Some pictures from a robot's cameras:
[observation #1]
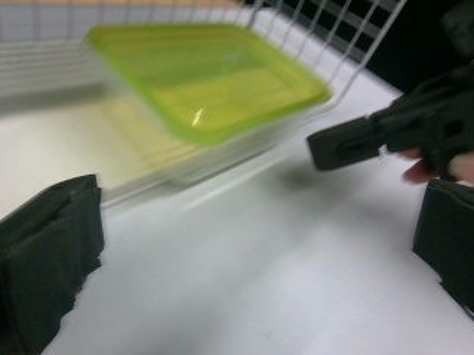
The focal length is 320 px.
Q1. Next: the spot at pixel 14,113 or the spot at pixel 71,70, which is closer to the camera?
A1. The spot at pixel 14,113

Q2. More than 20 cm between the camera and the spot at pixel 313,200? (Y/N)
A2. Y

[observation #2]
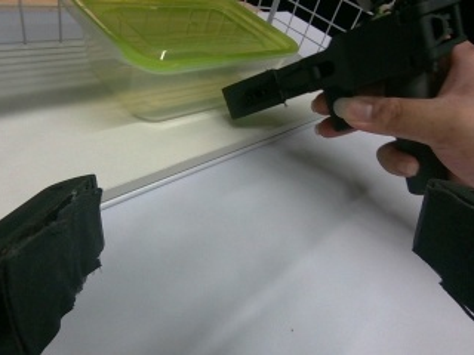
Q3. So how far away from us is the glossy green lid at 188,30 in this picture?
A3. 26.8 cm

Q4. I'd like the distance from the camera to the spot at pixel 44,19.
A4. 27.2 cm

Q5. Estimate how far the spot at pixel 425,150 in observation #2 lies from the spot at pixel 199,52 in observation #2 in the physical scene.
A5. 15.4 cm

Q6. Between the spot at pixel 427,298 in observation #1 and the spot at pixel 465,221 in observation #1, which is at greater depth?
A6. The spot at pixel 427,298 in observation #1

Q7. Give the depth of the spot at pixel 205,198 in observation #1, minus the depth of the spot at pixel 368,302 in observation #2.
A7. 2.9 cm

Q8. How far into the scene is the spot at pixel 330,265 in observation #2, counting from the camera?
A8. 19.4 cm

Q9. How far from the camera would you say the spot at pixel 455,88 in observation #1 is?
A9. 19.0 cm

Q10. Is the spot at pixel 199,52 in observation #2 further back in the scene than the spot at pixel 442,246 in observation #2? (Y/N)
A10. Y

